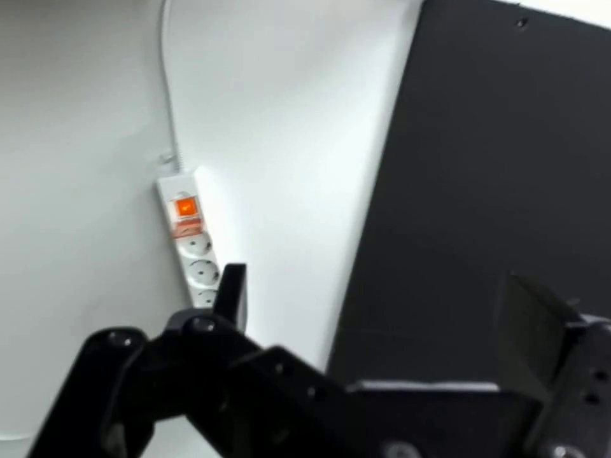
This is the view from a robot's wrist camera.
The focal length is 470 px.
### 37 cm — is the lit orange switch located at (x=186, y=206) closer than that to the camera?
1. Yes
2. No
2

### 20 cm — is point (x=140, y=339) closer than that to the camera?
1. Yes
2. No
1

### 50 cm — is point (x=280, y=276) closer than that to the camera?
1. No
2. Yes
1

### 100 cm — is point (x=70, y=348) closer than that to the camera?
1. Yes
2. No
1

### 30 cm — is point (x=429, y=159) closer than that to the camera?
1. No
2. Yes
1

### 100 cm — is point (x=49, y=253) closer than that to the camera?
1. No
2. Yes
2

